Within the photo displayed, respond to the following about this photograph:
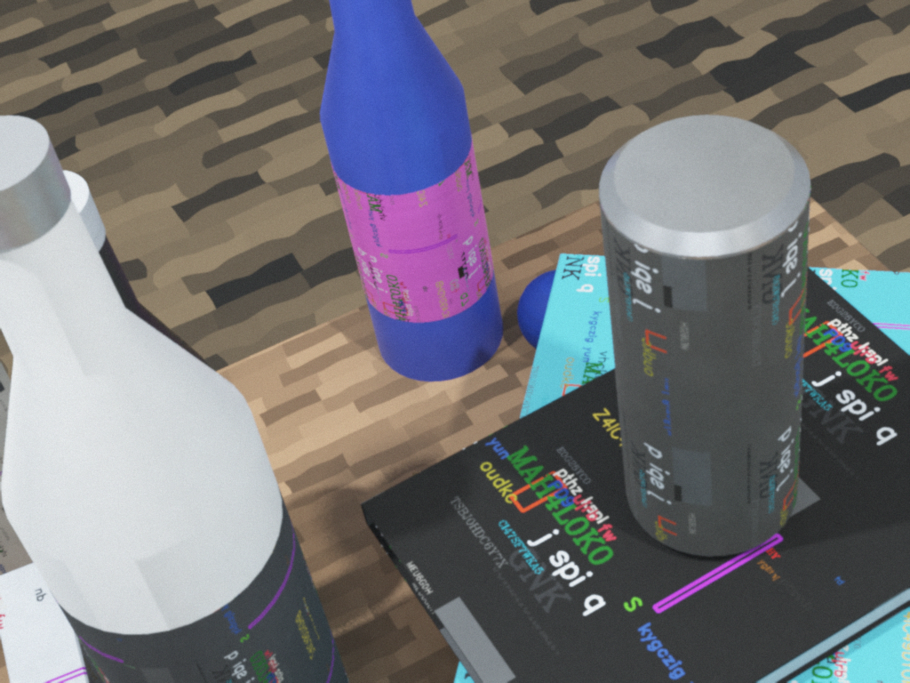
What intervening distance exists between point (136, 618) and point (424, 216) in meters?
0.243

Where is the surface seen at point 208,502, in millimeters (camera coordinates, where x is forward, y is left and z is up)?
(424, 69, -45)

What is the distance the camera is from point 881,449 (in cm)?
48.2

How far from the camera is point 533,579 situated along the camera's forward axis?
467 millimetres

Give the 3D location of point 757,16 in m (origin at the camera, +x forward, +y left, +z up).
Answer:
(1.850, -0.369, 0.396)

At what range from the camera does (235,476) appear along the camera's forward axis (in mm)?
431

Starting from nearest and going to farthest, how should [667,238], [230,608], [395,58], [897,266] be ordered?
[667,238] → [230,608] → [395,58] → [897,266]

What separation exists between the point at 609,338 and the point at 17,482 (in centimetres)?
22.0

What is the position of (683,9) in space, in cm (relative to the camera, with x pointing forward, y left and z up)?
(188.0, -28.3, 41.1)

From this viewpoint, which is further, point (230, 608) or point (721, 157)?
point (230, 608)

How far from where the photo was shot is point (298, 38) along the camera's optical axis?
6.403 ft

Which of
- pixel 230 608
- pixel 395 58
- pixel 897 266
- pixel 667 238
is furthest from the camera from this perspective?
pixel 897 266

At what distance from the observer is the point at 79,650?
51.9cm

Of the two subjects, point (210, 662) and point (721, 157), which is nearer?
point (721, 157)

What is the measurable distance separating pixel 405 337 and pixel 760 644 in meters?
0.281

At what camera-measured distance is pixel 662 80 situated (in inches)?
70.49

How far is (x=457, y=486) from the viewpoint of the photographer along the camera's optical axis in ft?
1.625

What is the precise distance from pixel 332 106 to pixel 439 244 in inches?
3.00

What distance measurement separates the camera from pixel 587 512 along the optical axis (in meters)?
0.481

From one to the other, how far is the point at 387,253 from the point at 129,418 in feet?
0.826

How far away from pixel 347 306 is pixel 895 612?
1182mm

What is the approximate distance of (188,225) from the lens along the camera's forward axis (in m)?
1.730

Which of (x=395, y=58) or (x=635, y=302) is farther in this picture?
(x=395, y=58)
